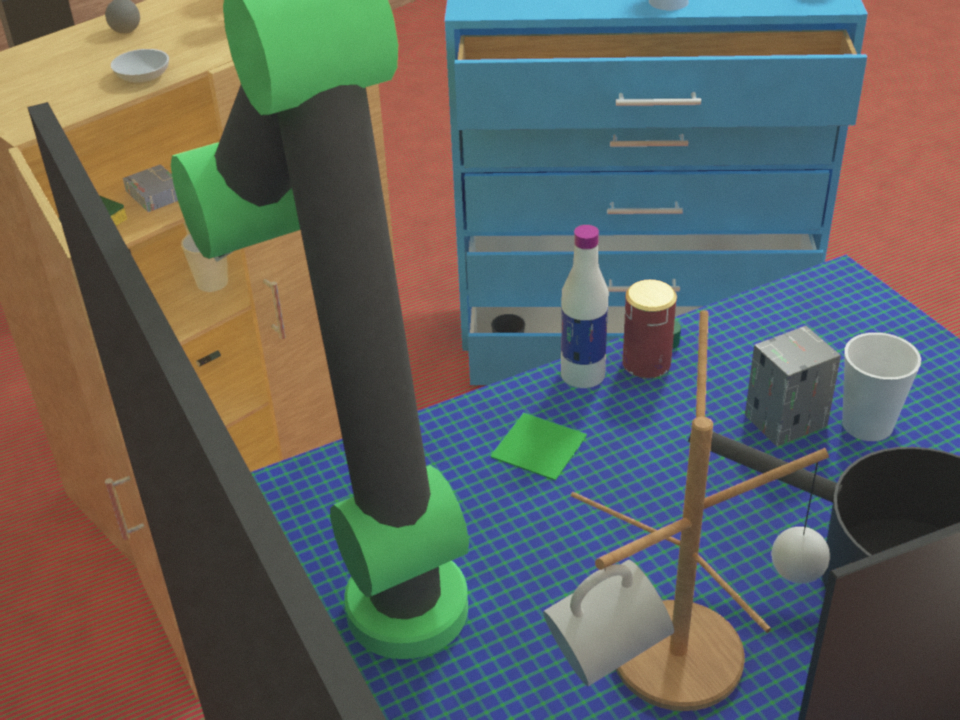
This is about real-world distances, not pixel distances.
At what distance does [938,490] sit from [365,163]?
0.788 m

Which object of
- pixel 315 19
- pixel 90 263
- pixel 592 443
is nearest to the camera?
pixel 315 19

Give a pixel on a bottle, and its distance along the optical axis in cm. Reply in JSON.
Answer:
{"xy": [584, 314], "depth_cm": 161.2}

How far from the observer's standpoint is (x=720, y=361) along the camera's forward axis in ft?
5.655

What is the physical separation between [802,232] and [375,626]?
1653 mm

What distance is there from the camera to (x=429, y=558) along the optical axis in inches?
50.78

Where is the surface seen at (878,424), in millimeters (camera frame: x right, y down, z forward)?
(497, 80, 1569)

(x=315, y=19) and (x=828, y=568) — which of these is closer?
(x=315, y=19)

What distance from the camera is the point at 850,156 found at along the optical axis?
3.537 m

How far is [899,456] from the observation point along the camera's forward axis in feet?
4.669

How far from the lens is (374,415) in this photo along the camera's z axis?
47.14 inches

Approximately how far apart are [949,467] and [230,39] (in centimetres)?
90.9

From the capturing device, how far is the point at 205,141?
2292 mm

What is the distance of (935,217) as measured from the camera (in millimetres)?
3286

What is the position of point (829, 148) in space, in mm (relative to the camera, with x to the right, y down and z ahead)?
(705, -427, 2539)

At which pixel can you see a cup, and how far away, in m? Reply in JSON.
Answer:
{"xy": [875, 394], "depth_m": 1.532}

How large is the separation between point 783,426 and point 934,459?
204mm

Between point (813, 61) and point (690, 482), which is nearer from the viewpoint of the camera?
point (690, 482)

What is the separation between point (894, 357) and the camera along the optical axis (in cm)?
158.3
